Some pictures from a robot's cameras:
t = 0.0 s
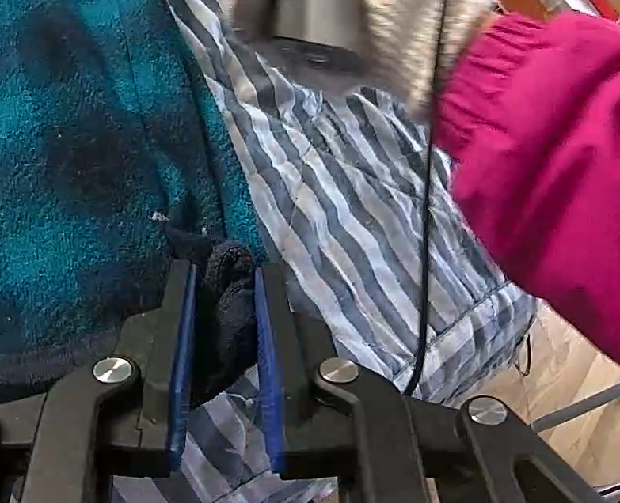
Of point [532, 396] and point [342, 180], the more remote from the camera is point [532, 396].
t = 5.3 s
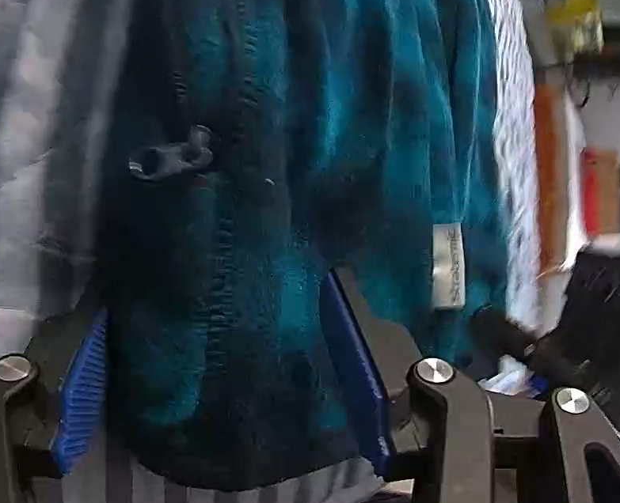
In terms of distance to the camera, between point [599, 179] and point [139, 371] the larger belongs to point [599, 179].
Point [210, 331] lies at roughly 10.0 cm from the camera.
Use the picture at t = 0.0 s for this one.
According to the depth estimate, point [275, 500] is 16.3 cm from the camera.
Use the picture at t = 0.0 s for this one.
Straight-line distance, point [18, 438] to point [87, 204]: 8.7 cm.
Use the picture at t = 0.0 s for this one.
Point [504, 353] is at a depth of 30.6 cm.
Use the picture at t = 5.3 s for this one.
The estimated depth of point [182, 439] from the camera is 10.2 cm.
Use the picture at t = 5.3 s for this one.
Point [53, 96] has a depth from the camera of 9.4 cm.
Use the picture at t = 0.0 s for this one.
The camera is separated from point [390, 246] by 24.6 cm.
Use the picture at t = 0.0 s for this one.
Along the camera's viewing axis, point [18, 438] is 6.4 cm out.
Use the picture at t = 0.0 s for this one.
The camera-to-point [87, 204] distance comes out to 13.4 cm.
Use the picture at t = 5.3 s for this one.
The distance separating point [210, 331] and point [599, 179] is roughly 252.5 cm.
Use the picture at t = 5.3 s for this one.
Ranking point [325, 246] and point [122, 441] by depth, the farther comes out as point [325, 246].
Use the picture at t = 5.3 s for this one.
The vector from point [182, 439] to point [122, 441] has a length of 2.4 cm.
